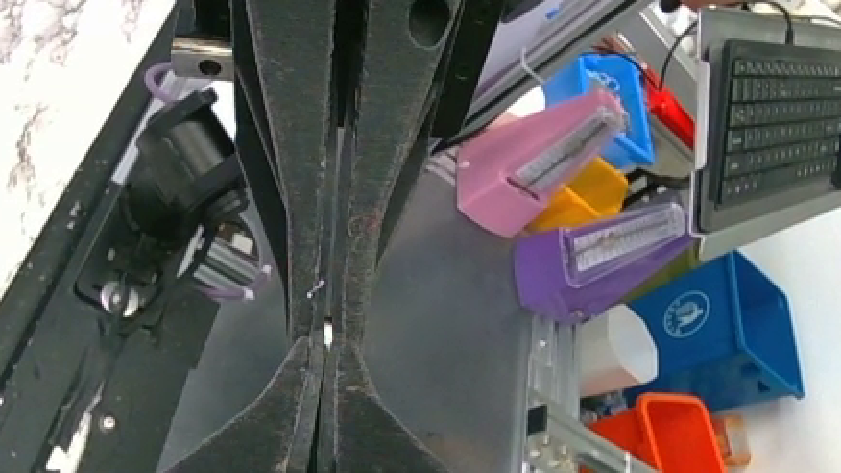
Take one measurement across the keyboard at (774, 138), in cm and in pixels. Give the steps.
Real size ≈ 12.9 cm
Edges: (769, 199), (784, 47)
Apparent size = sqrt((784 - 769)^2 + (199 - 47)^2) = 153 px
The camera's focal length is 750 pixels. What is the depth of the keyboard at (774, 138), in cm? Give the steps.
Depth = focal length * real size / apparent size = 750 * 12.9 / 153 = 63.2 cm
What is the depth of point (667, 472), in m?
1.90
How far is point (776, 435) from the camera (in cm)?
225.8
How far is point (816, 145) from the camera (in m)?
0.73
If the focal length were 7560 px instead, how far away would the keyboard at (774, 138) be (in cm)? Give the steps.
Depth = focal length * real size / apparent size = 7560 * 12.9 / 153 = 637.4 cm
